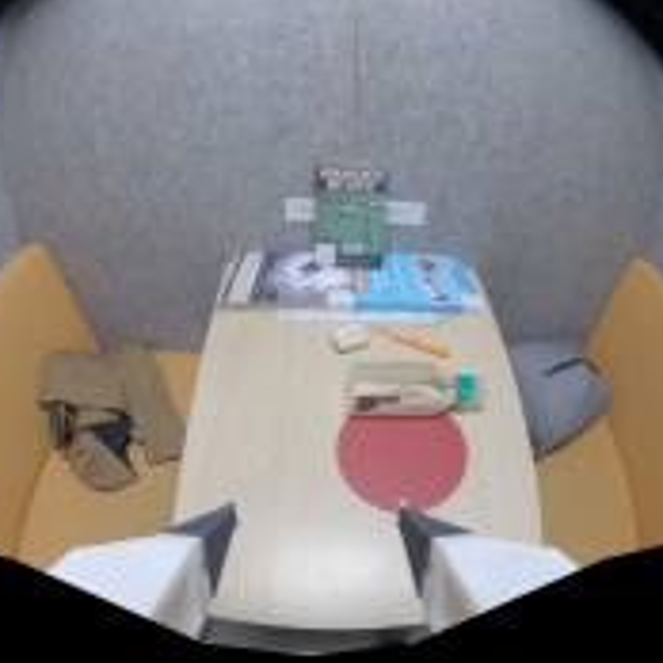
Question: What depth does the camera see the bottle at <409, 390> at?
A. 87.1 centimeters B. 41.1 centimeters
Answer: B.

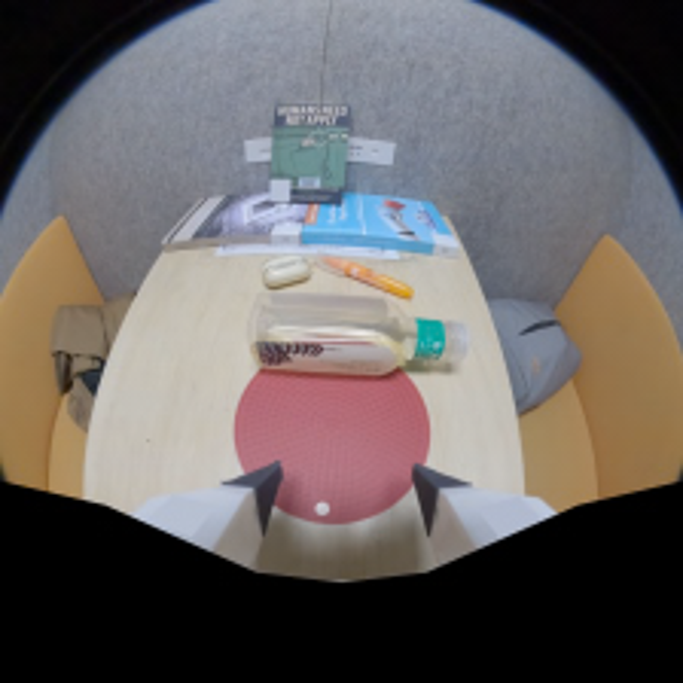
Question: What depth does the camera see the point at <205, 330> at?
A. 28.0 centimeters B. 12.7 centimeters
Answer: A.

